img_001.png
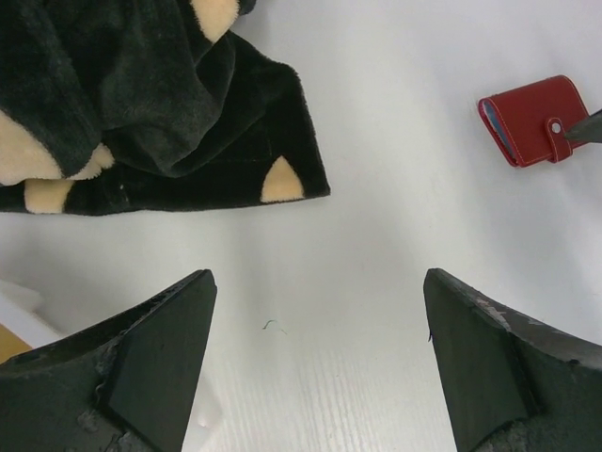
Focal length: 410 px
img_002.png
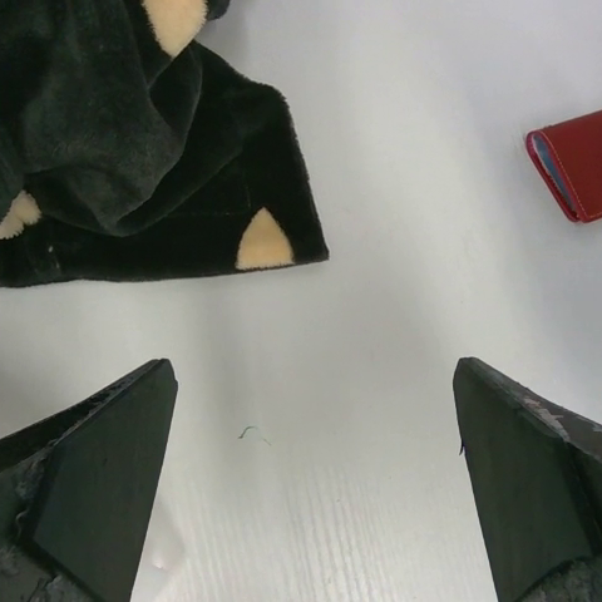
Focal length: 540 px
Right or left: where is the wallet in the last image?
Right
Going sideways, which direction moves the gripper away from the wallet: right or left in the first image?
Left
